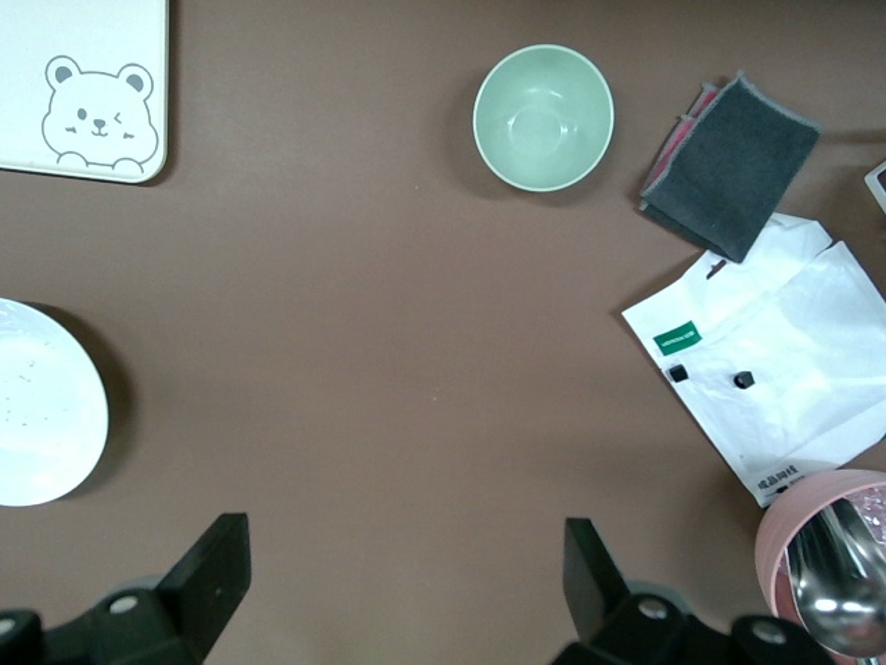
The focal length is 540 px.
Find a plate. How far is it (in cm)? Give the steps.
Position in the image: (53, 402)
Edges: (54, 322), (54, 498)
Size in the image = 498 - 322 = 176 px
True size ≈ 18.9 cm
Depth = focal length × true size / size in the image = 540 × 18.9 / 176 = 58.0 cm
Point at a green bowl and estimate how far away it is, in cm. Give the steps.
Position in the image: (543, 107)
Edges: (544, 45), (544, 190)
Size in the image = 190 - 45 = 145 px
True size ≈ 12.1 cm
Depth = focal length × true size / size in the image = 540 × 12.1 / 145 = 45.1 cm
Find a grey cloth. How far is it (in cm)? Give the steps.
Position in the image: (727, 176)
Edges: (684, 238), (770, 101)
Size in the image = √((770 - 684)² + (238 - 101)²) = 162 px
True size ≈ 14.3 cm
Depth = focal length × true size / size in the image = 540 × 14.3 / 162 = 47.7 cm
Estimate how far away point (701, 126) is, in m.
0.489
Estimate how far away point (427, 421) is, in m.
0.570
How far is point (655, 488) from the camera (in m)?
0.574
